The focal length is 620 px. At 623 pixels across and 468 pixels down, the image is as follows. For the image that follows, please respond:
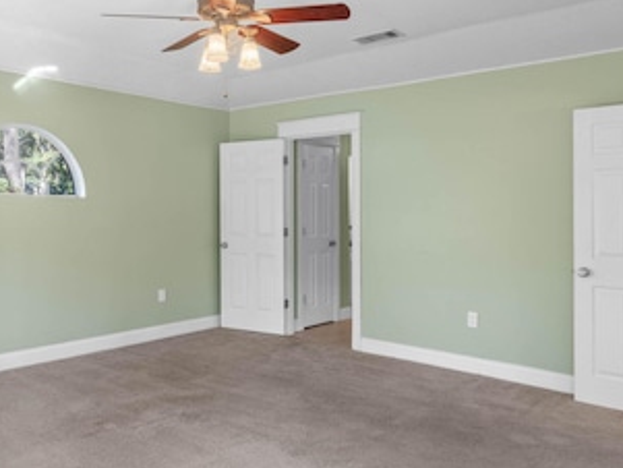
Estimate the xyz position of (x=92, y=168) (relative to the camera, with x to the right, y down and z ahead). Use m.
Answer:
(-1.94, -0.58, 5.22)

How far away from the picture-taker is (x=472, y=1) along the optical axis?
3.81m

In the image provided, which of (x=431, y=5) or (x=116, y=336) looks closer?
(x=431, y=5)

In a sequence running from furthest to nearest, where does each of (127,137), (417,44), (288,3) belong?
1. (127,137)
2. (417,44)
3. (288,3)

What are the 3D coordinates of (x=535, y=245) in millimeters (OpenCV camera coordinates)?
(1598, 68, 4922)

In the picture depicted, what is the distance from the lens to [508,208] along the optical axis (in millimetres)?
5022

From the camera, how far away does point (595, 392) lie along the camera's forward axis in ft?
14.8

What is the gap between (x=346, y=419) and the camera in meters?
3.92

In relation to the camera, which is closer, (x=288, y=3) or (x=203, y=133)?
(x=288, y=3)

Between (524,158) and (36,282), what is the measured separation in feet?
12.9

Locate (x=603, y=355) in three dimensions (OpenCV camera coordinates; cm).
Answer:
(186, 78, 448)

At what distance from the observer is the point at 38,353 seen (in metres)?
4.83

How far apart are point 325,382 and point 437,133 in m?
2.21

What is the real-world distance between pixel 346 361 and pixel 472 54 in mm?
2601

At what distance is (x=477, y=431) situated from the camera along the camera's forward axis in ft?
12.6

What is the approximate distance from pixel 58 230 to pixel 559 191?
388 centimetres

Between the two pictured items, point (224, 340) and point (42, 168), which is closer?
point (42, 168)

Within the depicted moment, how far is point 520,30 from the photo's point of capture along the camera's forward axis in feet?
14.2

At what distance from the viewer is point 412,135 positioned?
5.43 meters

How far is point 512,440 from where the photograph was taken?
12.2ft

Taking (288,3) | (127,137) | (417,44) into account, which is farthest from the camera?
(127,137)

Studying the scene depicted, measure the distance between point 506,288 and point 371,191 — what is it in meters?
1.38

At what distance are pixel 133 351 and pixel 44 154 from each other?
188 cm
